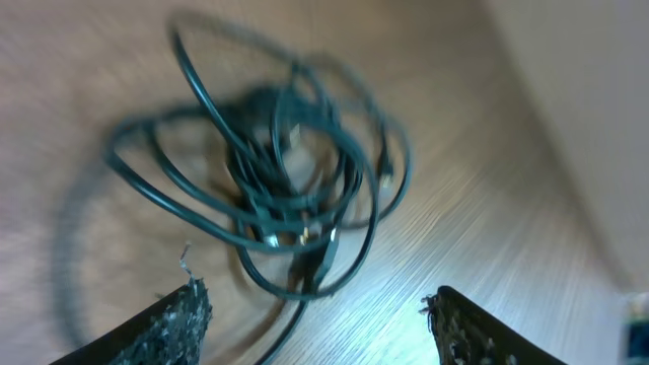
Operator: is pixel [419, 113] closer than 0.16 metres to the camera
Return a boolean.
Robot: False
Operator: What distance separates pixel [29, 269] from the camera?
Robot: 0.144 metres
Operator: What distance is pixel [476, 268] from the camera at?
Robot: 0.340 metres
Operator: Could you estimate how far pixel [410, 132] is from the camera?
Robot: 0.334 metres
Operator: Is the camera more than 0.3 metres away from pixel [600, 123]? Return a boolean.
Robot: True
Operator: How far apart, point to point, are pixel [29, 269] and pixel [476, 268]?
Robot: 0.352 metres
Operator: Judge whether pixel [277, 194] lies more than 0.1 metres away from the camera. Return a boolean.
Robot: True
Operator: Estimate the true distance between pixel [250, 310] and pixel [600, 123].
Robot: 0.632 metres
